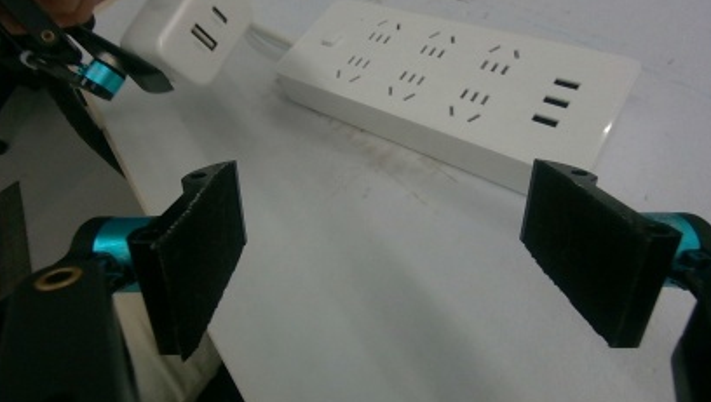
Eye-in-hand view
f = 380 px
* **the power strip @ (x=459, y=87) depth value:** 22.3 cm.
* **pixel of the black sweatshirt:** Black sweatshirt not visible.
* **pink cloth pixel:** Can't see any pink cloth.
* **measured depth of point (x=633, y=221):** 7.5 cm.
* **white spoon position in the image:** No white spoon in view.
